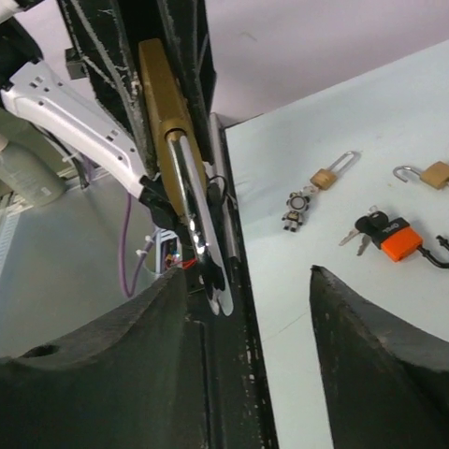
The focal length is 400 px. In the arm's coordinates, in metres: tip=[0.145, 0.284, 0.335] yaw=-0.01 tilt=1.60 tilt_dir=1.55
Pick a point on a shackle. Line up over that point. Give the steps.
Shackle: at (194, 210)
Going straight down, the gripper lands at: (247, 272)
Gap right in the picture ≈ -0.005 m
Gap up in the picture ≈ 0.000 m
Picture right, in the arm's axes = (cos(yaw), sin(yaw)) = (cos(-0.01), sin(-0.01)) = (1.000, -0.010)
Picture up, in the arm's axes = (-sin(yaw), cos(yaw)) = (0.010, 1.000)
Move = gap right * picture right + gap up * picture up = -0.005 * (1.000, -0.010) + 0.000 * (0.010, 1.000) = (-0.005, 0.000) m
New position = tip + move = (0.145, 0.284) + (-0.005, 0.000) = (0.140, 0.284) m
Distance to move = sqrt((-0.005)^2 + 0.000^2) = 0.005 m
Lined up before the move (within 0.02 m)? 0.005 < 0.02, so yes
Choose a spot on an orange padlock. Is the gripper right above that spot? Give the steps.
Orange padlock: at (397, 239)
Going straight down, the gripper lands at: (247, 272)
Gap right in the picture ≈ 0.083 m
Gap up in the picture ≈ 0.213 m
Picture right, in the arm's axes = (cos(yaw), sin(yaw)) = (cos(-0.01), sin(-0.01)) = (1.000, -0.010)
Picture up, in the arm's axes = (-sin(yaw), cos(yaw)) = (0.010, 1.000)
Move = gap right * picture right + gap up * picture up = 0.083 * (1.000, -0.010) + 0.213 * (0.010, 1.000) = (0.085, 0.212) m
New position = tip + move = (0.145, 0.284) + (0.085, 0.212) = (0.230, 0.496) m
Distance to move = sqrt(0.085^2 + 0.212^2) = 0.228 m
Lined up (within 0.02 m)? 0.228 >= 0.02, so no
